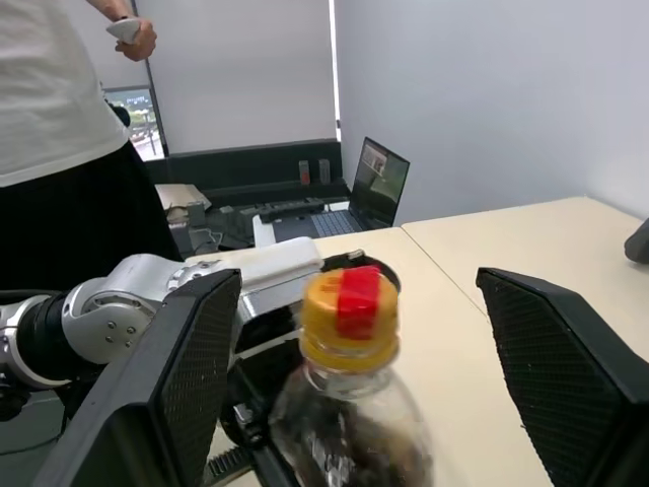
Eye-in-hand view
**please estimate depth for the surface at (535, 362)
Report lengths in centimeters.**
That's 7.8 cm.

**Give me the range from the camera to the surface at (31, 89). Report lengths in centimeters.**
Somewhere near 68.3 cm.

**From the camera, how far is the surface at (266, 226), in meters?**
1.021 m from the camera.

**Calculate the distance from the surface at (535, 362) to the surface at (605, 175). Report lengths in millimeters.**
Somewhere around 789 mm.

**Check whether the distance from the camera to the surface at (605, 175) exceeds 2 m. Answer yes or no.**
no

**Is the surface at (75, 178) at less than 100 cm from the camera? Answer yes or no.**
yes

